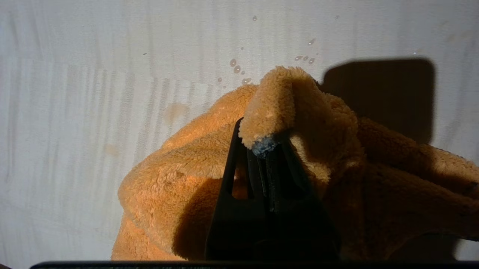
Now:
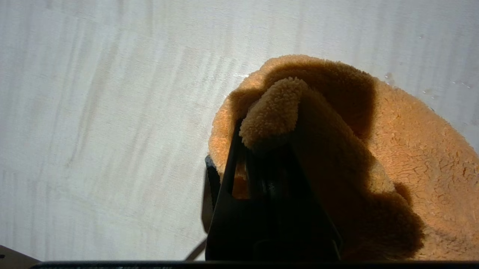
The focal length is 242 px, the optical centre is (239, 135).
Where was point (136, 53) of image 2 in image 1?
[34, 77]
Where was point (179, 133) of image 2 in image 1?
[78, 143]
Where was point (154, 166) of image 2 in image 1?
[65, 174]
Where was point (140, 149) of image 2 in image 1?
[53, 160]
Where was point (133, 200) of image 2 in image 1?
[57, 206]
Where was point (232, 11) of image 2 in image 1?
[96, 25]
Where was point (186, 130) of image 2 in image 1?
[82, 139]
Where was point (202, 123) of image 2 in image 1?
[92, 131]
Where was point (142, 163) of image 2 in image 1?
[57, 173]
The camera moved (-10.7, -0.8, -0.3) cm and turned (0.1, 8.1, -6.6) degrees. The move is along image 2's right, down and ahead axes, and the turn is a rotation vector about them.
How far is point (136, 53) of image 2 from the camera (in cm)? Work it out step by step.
In image 1: (34, 77)
Lens distortion: small
Without the rotation = (34, 77) rotated by (-0.1, -8.1, 6.6) degrees = (-23, 40)
Disparity in x = -23 - 136 = -159 px
Pixels from centre = -23 - 239 = -262 px
Depth = (focal length × move right - pixels from centre × move ahead) / disparity = (242 × (-10.7) - (-262) × (-0.3)) / (-159) = (-2589.4 - 78.6) / (-159) = -2668 / (-159) = 16.8 cm
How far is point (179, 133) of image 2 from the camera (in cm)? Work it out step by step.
In image 1: (78, 143)
Lens distortion: small
Without the rotation = (78, 143) rotated by (-0.1, -8.1, 6.6) degrees = (23, 122)
Disparity in x = 23 - 179 = -156 px
Pixels from centre = 23 - 239 = -216 px
Depth = (focal length × move right - pixels from centre × move ahead) / disparity = (242 × (-10.7) - (-216) × (-0.3)) / (-156) = (-2589.4 - 64.8) / (-156) = -2654.2 / (-156) = 17.0 cm
